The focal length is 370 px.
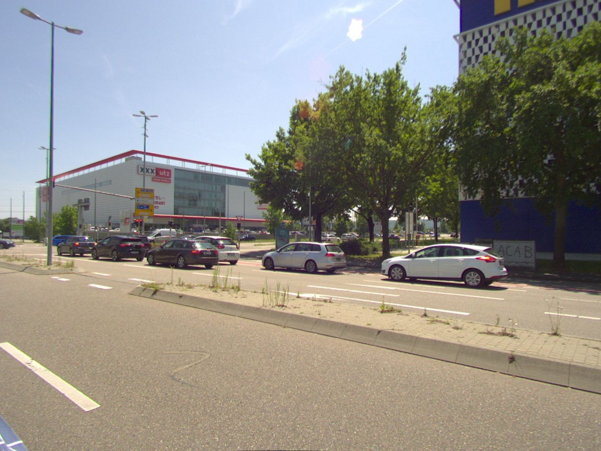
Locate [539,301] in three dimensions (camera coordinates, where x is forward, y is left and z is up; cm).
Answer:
(995, -612, -188)

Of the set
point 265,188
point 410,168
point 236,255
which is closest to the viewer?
point 236,255

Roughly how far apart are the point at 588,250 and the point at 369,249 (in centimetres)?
1752

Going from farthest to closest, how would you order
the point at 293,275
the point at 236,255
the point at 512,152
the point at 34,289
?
the point at 236,255 → the point at 512,152 → the point at 293,275 → the point at 34,289

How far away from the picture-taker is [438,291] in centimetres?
1153

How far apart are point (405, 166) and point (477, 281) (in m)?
13.3

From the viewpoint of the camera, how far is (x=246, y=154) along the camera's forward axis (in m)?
36.0

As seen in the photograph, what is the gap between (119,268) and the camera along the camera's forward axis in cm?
1682

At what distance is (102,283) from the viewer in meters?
11.1

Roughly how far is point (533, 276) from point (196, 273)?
16.0 meters

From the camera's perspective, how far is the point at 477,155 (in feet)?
66.8

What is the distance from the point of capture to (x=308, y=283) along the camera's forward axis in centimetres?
1274

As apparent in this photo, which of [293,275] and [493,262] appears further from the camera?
[293,275]

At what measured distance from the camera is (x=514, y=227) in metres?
34.8

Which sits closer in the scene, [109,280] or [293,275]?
[109,280]

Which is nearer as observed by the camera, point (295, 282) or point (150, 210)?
point (295, 282)

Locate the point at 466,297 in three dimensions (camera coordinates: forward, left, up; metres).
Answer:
(10.21, -4.40, -1.85)

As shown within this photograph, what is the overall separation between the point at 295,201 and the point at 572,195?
24.5 meters

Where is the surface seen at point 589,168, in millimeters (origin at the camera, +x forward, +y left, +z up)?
(22468, -16601, 3191)

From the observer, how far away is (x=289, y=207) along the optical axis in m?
39.7

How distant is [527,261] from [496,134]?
24.8 feet

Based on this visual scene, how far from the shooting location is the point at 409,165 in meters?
26.7

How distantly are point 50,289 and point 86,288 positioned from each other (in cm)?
87
